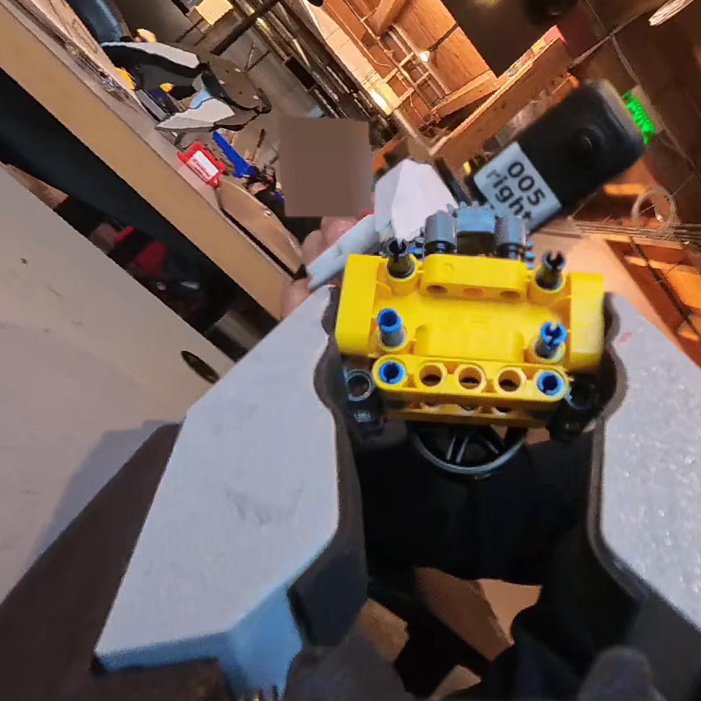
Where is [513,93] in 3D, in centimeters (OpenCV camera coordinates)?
(110.8, -169.8, 369.9)

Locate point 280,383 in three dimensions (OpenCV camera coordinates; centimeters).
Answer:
(-1.0, 0.6, 10.4)

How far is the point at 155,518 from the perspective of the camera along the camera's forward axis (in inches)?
3.26

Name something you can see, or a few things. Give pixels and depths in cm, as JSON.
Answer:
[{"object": "small yellow brick assembly", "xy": [470, 315], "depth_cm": 12.3}]

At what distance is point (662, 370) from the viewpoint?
0.305 ft

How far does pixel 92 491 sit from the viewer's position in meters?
0.23

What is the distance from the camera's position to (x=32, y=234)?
39.9 cm

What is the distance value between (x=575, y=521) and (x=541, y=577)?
0.06 meters

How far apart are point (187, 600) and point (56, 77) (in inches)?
18.60

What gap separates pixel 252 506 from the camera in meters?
0.08

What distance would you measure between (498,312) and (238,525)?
0.07 meters

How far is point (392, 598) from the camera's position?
0.47m

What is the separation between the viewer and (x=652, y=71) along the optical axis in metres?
3.63

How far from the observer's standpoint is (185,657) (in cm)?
6.6
